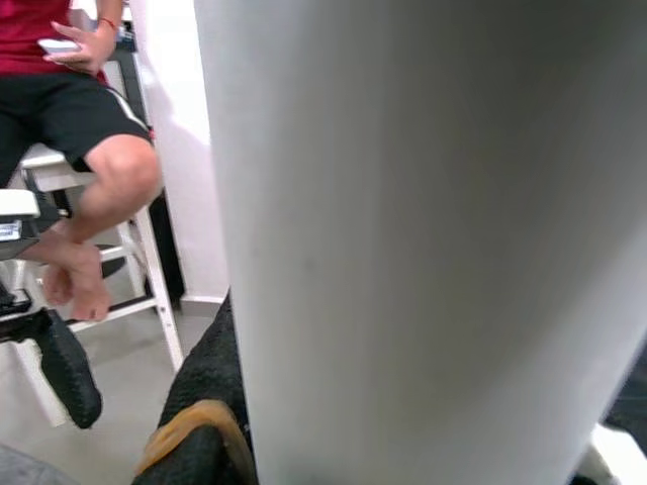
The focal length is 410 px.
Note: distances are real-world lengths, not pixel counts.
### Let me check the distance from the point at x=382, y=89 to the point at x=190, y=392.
About 56 millimeters apart.

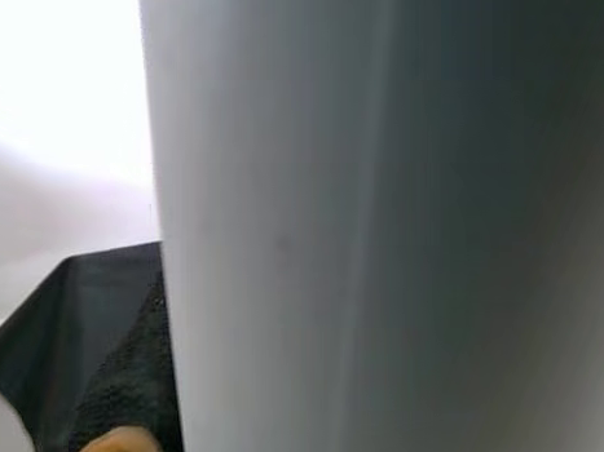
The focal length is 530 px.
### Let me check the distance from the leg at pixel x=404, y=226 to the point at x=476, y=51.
About 13 millimeters apart.

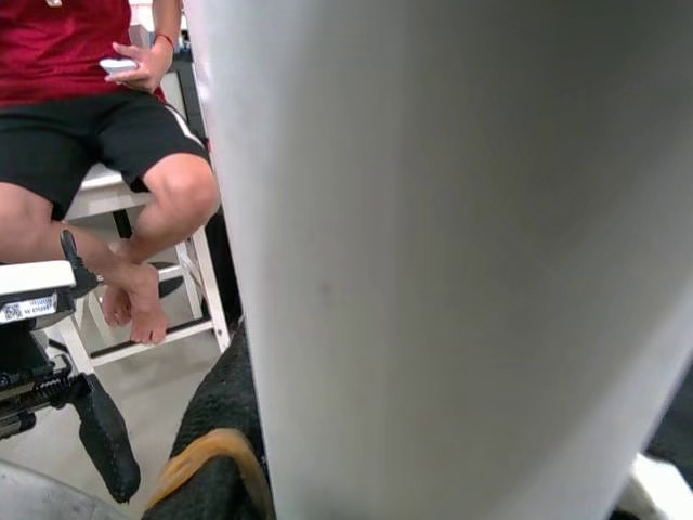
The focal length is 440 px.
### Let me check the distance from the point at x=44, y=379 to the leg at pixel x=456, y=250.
About 230 millimeters apart.

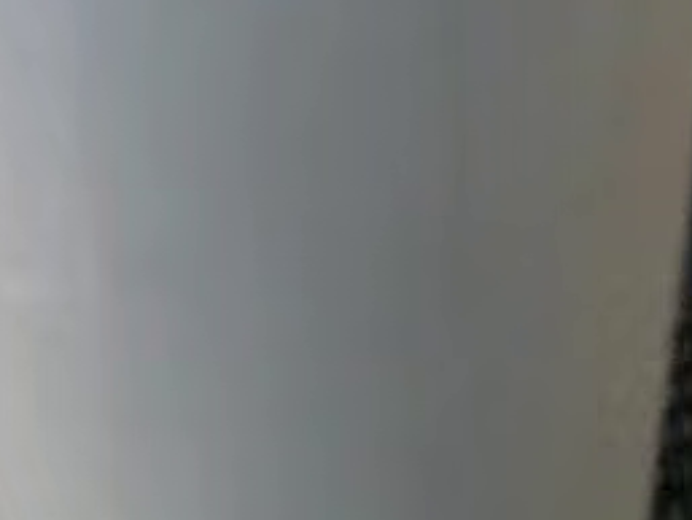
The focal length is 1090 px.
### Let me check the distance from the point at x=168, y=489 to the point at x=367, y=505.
About 9 millimeters apart.

